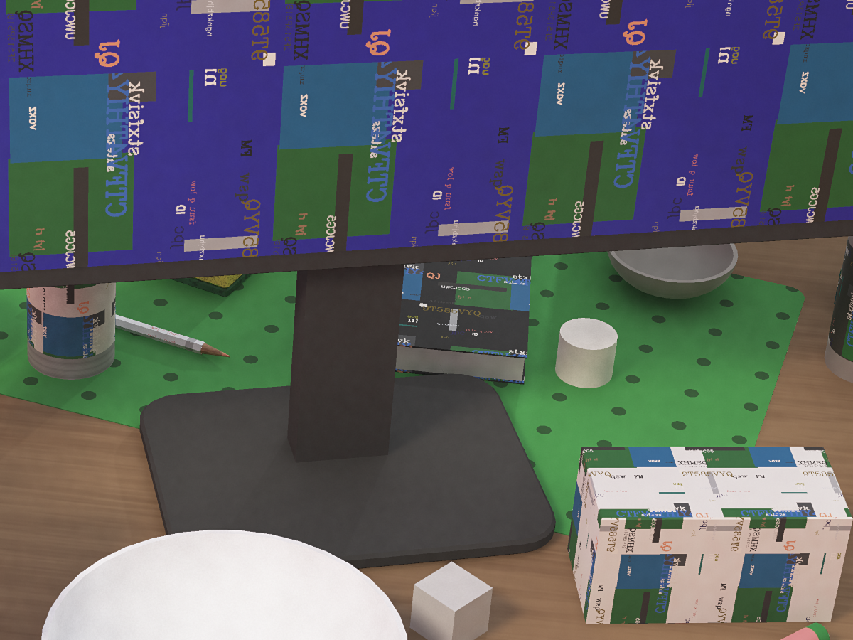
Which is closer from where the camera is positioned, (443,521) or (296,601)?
(296,601)

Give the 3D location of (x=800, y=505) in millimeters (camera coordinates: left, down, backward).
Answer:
(-201, 100, -1318)

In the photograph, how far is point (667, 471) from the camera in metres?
1.335

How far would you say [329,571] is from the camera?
1.282m

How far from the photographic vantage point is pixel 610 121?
1.332 metres

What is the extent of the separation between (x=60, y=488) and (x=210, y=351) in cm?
16.0

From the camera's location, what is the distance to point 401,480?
1.414 m

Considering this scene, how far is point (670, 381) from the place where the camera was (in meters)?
1.540

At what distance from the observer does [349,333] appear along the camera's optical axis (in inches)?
54.30

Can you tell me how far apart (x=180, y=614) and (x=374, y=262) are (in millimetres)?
220

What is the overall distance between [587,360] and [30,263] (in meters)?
0.384

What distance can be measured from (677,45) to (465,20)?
0.398 feet

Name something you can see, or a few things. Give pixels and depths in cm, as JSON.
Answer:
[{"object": "block", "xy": [451, 605], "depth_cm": 129.2}, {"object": "box", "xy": [707, 535], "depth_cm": 130.9}]

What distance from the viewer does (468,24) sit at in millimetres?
1278

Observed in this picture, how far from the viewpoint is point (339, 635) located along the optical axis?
1.275 meters

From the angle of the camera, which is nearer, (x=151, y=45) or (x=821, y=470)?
(x=151, y=45)

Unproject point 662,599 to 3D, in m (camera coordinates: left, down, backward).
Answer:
(-0.128, 0.152, -1.330)
